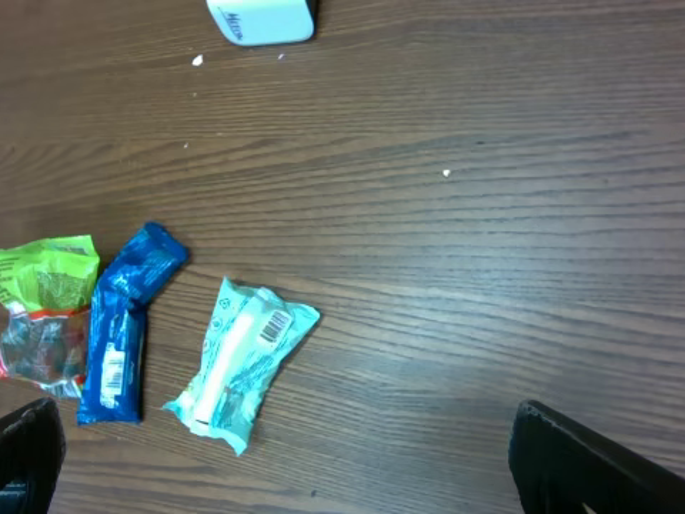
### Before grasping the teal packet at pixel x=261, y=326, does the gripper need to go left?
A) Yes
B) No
A) Yes

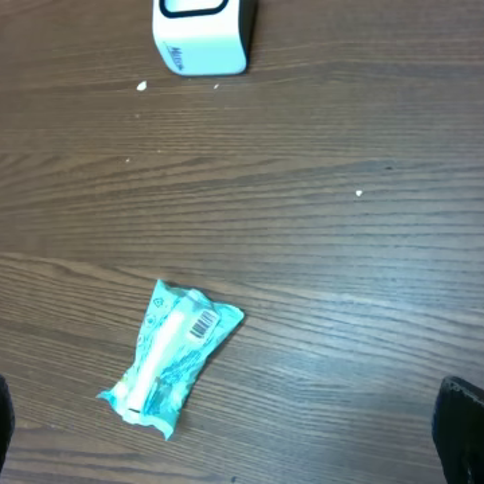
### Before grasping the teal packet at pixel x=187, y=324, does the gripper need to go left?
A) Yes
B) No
A) Yes

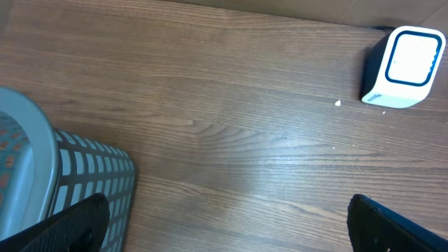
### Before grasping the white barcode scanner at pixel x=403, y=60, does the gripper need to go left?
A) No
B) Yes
A) No

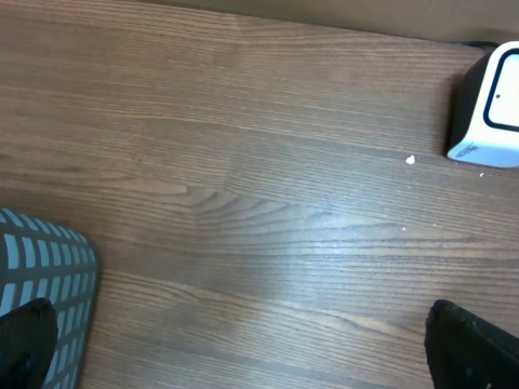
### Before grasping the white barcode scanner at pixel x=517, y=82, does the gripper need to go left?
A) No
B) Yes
A) No

